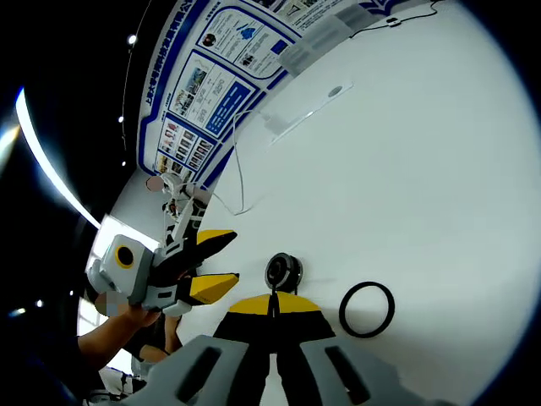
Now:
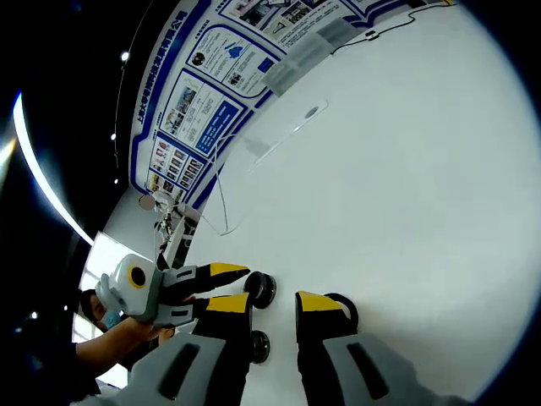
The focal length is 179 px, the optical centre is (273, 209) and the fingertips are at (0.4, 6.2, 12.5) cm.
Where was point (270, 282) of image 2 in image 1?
[297, 264]
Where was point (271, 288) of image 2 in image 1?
[298, 270]
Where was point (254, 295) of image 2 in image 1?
[277, 282]
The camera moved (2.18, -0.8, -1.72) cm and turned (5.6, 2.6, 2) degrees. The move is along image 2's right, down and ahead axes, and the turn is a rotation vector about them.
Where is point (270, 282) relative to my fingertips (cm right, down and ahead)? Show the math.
In image 1: (297, 264)
Lens distortion: small
With the camera's turn undone = (297, 264) rotated by (-5.6, -2.6, -2) degrees = (292, 283)
Shift in x = 292 - 270 = 22 px
Pixels from centre = 292 - 273 = 19 px
Depth = (focal length × move right - pixels from centre × move ahead) / shift = (179 × 2.18 - 19 × (-1.72)) / 22 = (390.22 - (-32.68)) / 22 = 422.9 / 22 = 19.2 cm
Right of the camera ≈ -0.4 cm
Down from the camera ≈ 8.3 cm
Offset = (right, down, depth) - fingertips = (-0.4, 8.3, 19.2) - (0.4, 6.2, 12.5) = (-0.8, 2.1, 6.7) cm
Is that point where the fingertips would close? no
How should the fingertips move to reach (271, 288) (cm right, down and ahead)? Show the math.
In image 1: (298, 270)
Lens distortion: small
With the camera's turn undone = (298, 270) rotated by (-5.6, -2.6, -2) degrees = (293, 289)
Shift in x = 293 - 271 = 22 px
Pixels from centre = 293 - 273 = 20 px
Depth = (focal length × move right - pixels from centre × move ahead) / shift = (179 × 2.18 - 20 × (-1.72)) / 22 = (390.22 - (-34.4)) / 22 = 424.62 / 22 = 19.3 cm
Right of the camera ≈ -0.2 cm
Down from the camera ≈ 9.1 cm
Offset = (right, down, depth) - fingertips = (-0.2, 9.1, 19.3) - (0.4, 6.2, 12.5) = (-0.6, 2.9, 6.8) cm
Is that point where the fingertips would close? no
